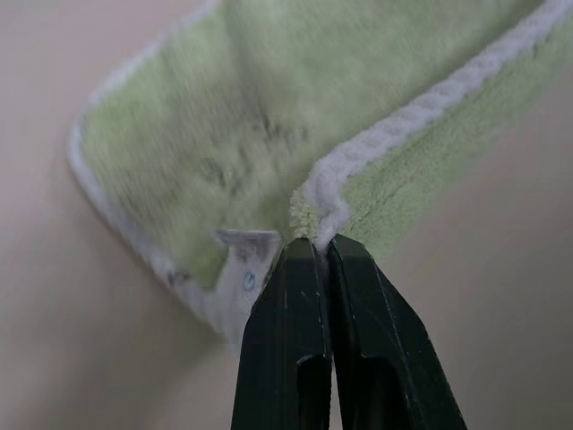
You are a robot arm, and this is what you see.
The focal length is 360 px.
<question>Tell me the distance from the camera to the point at (208, 65).</question>
<answer>~0.189 m</answer>
<question>In this picture, how far from the camera is the point at (428, 154)?</question>
<answer>~0.127 m</answer>
<question>Of the point at (175, 175) and the small white label seen at (251, 255), is the latter farther from the camera? Yes or no?</question>
<answer>no</answer>
<question>How far away does the point at (269, 295) sit from the point where this was shot?</question>
<answer>~0.070 m</answer>
<question>Compute the depth of the point at (332, 312) in camera coordinates.</question>
<answer>~0.075 m</answer>
<question>Is the point at (222, 190) at less than 0.28 m from the camera? Yes or no?</question>
<answer>yes</answer>
<question>How far off is the point at (319, 87) from whoever took this picture?</question>
<answer>~0.179 m</answer>
<question>If you measured straight from the small white label seen at (251, 255) to the point at (269, 295) with a ruler, what would you get?</question>
<answer>~0.067 m</answer>
